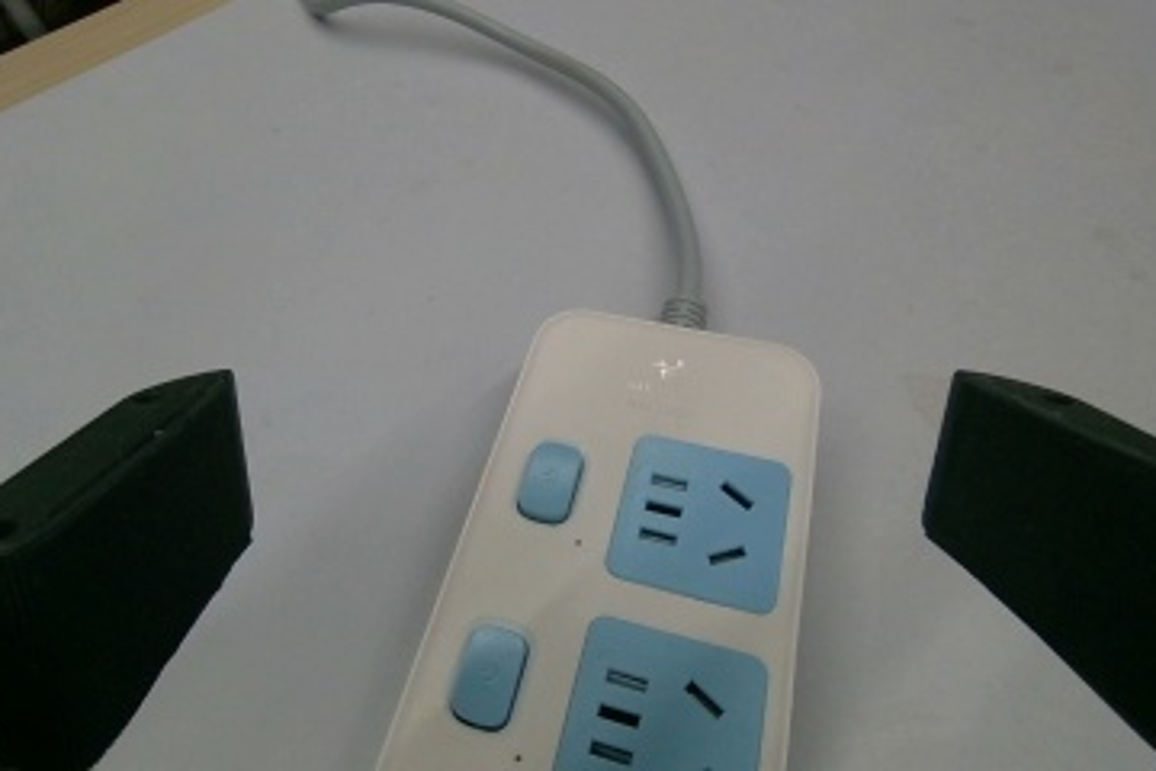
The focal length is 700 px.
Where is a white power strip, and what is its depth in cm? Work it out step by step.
Position in the image: (608, 650)
Endpoints: (460, 538), (802, 571)
Apparent size = sqrt((802 - 460)**2 + (571 - 538)**2) = 344 px
Real size ~ 7.0 cm
Depth = focal length * real size / apparent size = 700 * 7.0 / 344 = 14.2 cm
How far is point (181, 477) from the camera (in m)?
0.077
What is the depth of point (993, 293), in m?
0.208
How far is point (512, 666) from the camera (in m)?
0.132
